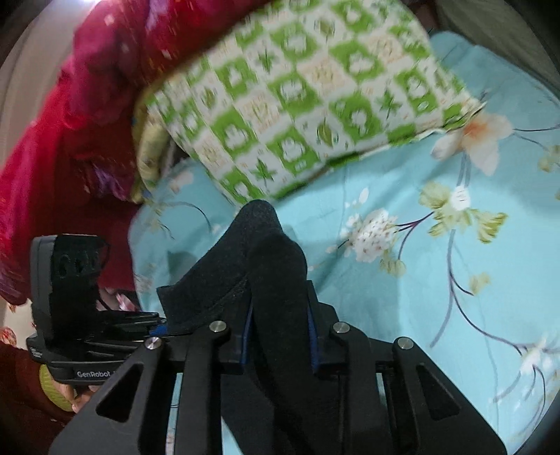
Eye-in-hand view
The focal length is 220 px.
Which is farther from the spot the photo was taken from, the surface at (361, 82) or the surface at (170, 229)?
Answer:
The surface at (170, 229)
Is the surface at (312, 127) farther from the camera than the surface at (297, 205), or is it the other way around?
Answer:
The surface at (297, 205)
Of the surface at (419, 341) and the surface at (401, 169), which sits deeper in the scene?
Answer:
The surface at (401, 169)
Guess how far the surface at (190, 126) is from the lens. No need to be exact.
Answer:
Approximately 21 cm
